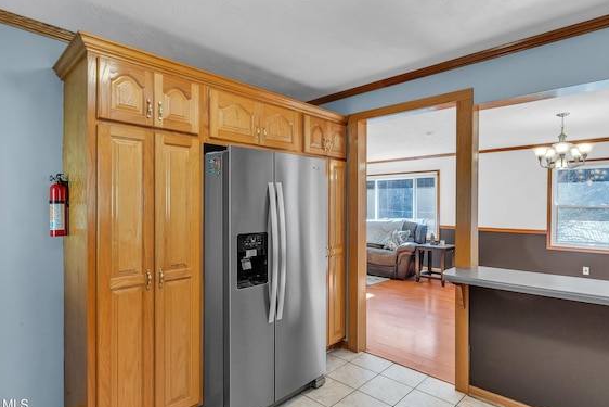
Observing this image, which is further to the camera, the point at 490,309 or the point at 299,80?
the point at 299,80

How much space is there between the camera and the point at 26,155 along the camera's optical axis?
205 cm

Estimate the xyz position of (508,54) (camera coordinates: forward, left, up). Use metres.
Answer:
(2.25, -1.47, 1.07)

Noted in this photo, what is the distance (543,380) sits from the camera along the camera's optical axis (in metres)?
2.18

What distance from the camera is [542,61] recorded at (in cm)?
211

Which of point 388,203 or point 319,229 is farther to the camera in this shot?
point 388,203

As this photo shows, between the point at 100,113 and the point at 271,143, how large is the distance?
46.3 inches

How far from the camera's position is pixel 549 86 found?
208 centimetres

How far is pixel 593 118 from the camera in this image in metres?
3.96

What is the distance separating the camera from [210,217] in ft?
7.22

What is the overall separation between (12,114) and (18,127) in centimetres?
8

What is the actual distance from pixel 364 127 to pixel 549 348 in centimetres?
231

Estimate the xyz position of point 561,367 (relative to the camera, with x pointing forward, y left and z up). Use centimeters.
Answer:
(211, -170, -108)

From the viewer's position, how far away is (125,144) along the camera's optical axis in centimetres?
188

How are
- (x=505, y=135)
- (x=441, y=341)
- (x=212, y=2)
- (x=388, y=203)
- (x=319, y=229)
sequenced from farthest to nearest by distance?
(x=388, y=203)
(x=505, y=135)
(x=441, y=341)
(x=319, y=229)
(x=212, y=2)

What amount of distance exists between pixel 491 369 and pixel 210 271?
2171 mm

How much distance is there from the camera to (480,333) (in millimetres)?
2478

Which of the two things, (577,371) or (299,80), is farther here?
(299,80)

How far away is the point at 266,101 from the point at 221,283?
1391 mm

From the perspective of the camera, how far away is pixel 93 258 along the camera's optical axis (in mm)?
1790

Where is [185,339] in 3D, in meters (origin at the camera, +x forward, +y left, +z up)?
(2.15, 0.75, -0.86)

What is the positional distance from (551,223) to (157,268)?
628cm

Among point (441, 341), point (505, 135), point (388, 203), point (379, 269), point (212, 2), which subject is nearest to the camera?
point (212, 2)
